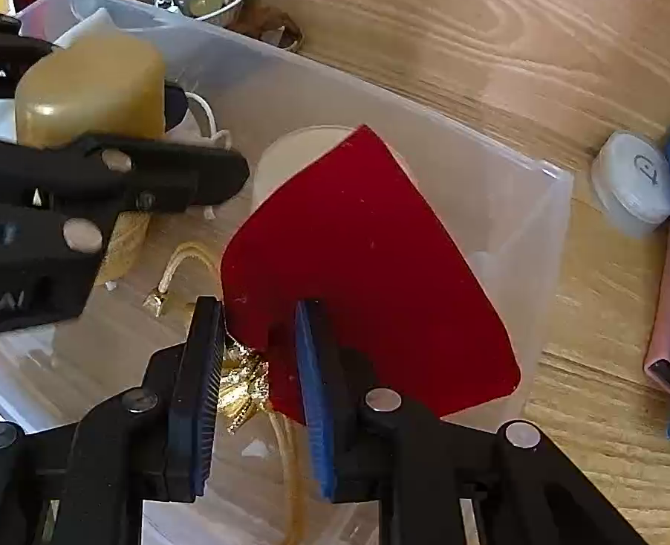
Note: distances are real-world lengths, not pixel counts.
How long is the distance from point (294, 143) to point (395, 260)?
0.201ft

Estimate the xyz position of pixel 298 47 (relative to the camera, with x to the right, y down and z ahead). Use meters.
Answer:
(-0.021, -0.145, 0.272)

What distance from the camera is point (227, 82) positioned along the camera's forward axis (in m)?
0.18

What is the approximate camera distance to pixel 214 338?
0.331 ft

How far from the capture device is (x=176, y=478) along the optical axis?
0.217 feet

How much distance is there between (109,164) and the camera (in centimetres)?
8.1

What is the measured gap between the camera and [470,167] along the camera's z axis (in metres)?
0.16

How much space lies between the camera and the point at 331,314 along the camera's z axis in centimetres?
11.7

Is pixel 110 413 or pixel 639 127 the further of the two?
pixel 639 127

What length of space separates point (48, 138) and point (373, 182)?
0.08 metres

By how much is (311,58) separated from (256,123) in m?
0.11

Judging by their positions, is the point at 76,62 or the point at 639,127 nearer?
the point at 76,62

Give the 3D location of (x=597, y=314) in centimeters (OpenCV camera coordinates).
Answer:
(14.3, 2.8, 22.0)

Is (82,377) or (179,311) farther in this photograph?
(179,311)

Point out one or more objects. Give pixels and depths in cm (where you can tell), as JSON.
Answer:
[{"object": "red velvet pouch", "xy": [373, 272], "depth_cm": 11.1}, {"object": "gold-capped bottle", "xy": [91, 94], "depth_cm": 8.4}, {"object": "clear plastic bin", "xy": [411, 108]}]

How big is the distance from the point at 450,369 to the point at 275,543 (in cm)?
9.8

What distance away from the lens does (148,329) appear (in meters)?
0.18

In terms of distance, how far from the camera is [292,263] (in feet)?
0.40
